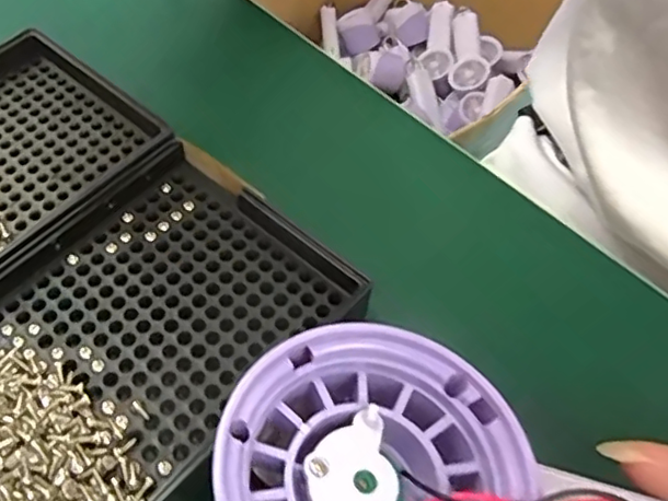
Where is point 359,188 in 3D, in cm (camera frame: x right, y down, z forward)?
(1.1, -3.1, 33.1)

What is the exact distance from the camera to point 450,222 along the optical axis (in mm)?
315

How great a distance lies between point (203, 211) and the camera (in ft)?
0.703

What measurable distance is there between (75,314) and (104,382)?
25 millimetres

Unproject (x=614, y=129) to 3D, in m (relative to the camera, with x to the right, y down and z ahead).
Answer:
(0.115, -0.051, 0.293)

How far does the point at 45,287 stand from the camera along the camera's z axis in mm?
191

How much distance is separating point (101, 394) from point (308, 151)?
0.201m

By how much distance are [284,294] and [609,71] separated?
169 millimetres

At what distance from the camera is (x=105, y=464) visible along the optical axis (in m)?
0.163

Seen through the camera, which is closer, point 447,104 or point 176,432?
point 176,432

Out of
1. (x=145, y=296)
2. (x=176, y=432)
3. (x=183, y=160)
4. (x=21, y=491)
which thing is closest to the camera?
(x=21, y=491)

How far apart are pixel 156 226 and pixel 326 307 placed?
6.3cm

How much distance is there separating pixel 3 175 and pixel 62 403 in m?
0.095

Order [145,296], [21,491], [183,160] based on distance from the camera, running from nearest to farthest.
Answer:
[21,491], [145,296], [183,160]

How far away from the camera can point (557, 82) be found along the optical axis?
364mm

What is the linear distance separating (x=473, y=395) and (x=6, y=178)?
0.563 feet

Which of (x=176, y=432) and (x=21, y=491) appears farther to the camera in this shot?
(x=176, y=432)

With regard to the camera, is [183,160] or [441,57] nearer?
[183,160]

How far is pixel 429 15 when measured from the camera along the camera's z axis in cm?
116.6

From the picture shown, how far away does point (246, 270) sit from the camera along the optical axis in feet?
0.665

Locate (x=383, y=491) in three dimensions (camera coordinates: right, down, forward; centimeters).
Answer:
(0.9, 5.0, 13.7)

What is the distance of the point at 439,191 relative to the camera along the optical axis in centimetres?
32.0

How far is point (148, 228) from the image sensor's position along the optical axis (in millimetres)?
208
